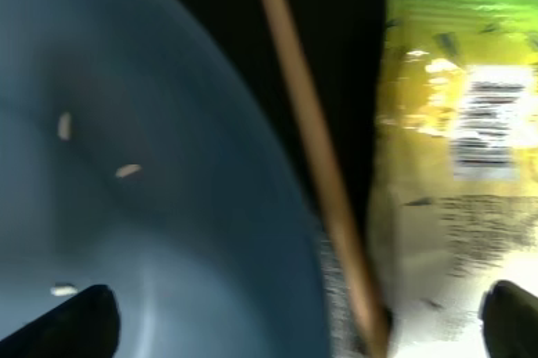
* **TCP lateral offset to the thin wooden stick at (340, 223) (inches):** right 0.4
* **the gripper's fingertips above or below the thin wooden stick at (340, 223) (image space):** below
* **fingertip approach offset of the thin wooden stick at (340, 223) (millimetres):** 30
